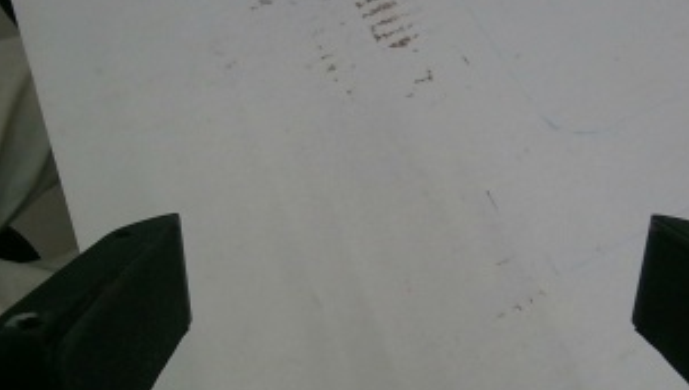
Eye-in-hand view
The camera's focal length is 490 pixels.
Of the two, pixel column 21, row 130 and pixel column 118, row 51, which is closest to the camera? Pixel column 118, row 51
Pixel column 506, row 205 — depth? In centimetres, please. ~30.4 centimetres
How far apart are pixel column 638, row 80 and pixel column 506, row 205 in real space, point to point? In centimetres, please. ~14.5 centimetres
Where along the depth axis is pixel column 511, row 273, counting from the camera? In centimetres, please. ~28.7 centimetres
